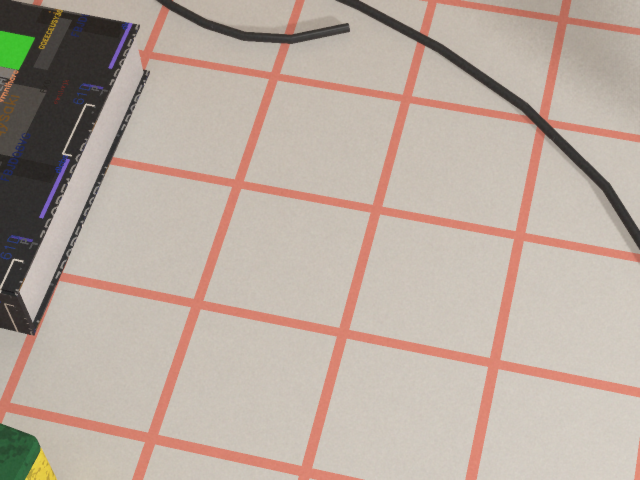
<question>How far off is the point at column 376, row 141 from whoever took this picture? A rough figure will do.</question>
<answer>50 cm</answer>
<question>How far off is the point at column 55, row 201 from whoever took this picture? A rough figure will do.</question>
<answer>45 cm</answer>
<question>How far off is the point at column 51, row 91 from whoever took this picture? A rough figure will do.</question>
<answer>48 cm</answer>
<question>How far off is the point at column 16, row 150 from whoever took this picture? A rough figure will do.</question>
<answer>47 cm</answer>
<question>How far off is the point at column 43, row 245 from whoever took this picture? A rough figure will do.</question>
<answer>45 cm</answer>
